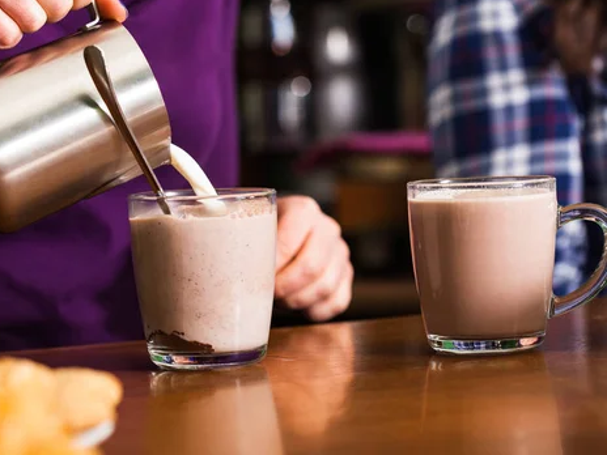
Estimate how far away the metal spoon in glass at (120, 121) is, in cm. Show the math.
Opposite edges: (90, 45), (166, 214)
Physical span ≈ 10.1 cm
Apparent span = √((166 − 90)² + (214 − 45)²) = 185 px
Focal length ≈ 1650 px
Distance = focal length × physical span / apparent span = 1650 × 10.1 / 185 = 90.1 cm
